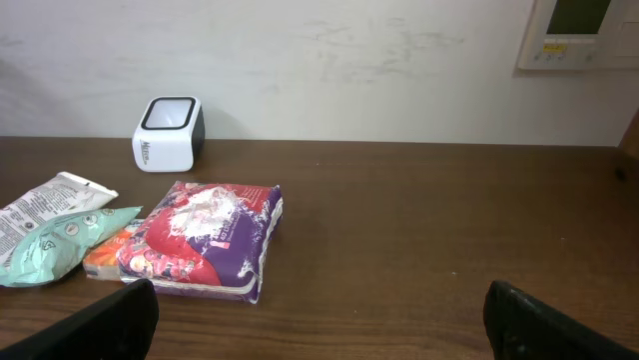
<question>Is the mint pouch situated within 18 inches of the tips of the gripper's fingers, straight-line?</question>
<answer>Yes</answer>
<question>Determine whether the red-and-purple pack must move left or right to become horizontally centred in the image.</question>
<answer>Right</answer>
